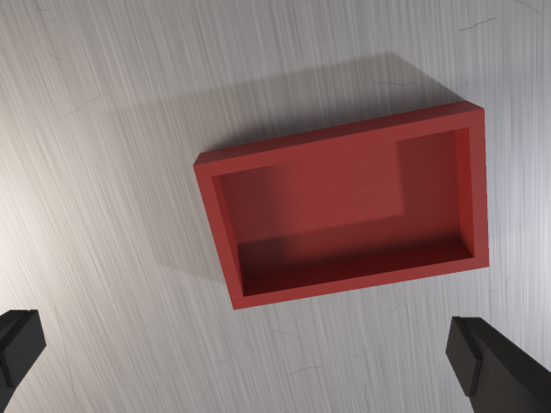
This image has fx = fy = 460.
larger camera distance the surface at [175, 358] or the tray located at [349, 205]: surface at [175, 358]
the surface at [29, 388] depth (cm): 31.6
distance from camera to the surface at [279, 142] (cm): 23.9
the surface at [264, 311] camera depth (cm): 29.2
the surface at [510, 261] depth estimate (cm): 27.7
